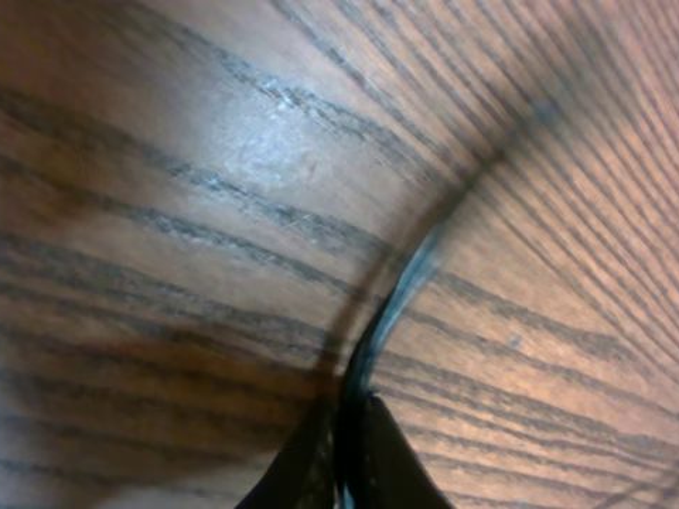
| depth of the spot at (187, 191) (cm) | 7.3 |
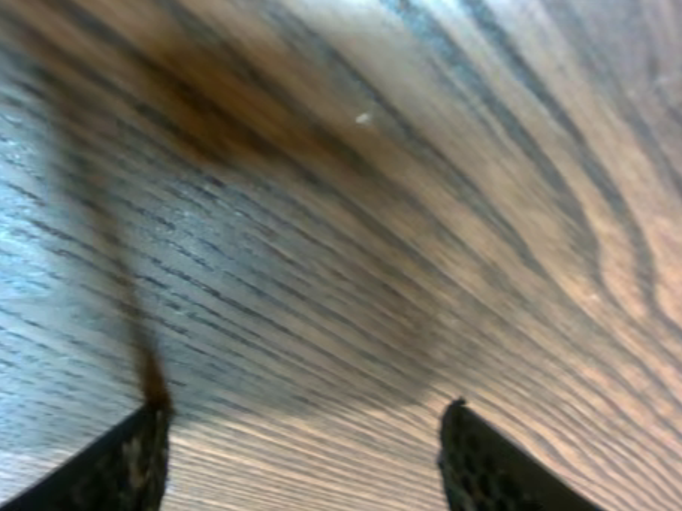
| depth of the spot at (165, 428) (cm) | 9.0 |
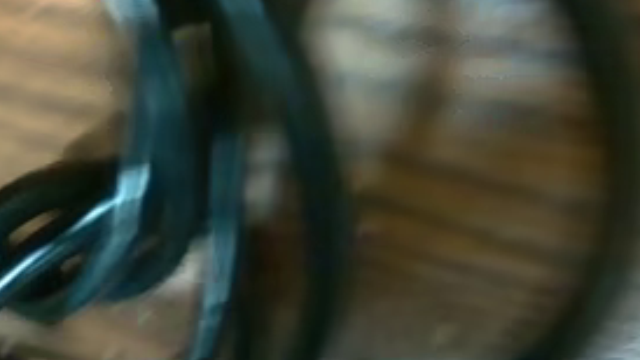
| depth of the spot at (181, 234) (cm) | 9.5 |
